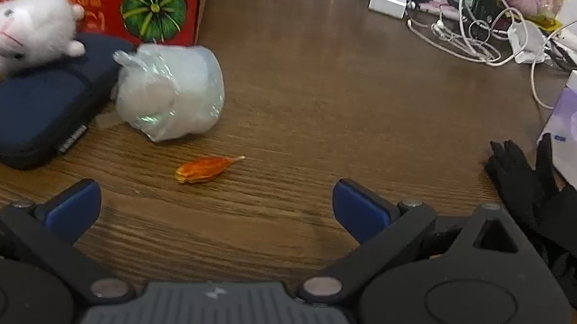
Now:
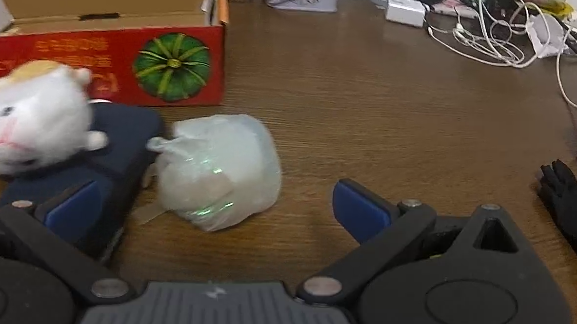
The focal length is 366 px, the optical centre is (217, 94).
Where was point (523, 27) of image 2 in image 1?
[505, 33]
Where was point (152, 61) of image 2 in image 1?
[136, 4]
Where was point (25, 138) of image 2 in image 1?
[19, 33]
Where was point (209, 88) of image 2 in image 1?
[183, 34]
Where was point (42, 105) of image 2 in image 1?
[37, 10]
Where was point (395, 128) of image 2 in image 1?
[349, 89]
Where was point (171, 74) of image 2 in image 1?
[151, 17]
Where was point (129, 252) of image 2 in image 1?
[87, 146]
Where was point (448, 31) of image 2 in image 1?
[428, 26]
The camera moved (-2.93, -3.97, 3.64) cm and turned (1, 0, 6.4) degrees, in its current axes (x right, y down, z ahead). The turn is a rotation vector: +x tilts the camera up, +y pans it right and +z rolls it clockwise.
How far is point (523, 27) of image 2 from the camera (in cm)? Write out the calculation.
Same point in image 1: (505, 33)
Lens distortion: too large to triangulate
Depth by eye ≈ 46.2 cm
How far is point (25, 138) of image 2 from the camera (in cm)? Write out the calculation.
Same point in image 1: (19, 33)
Lens distortion: too large to triangulate
Depth by eye ≈ 15.4 cm
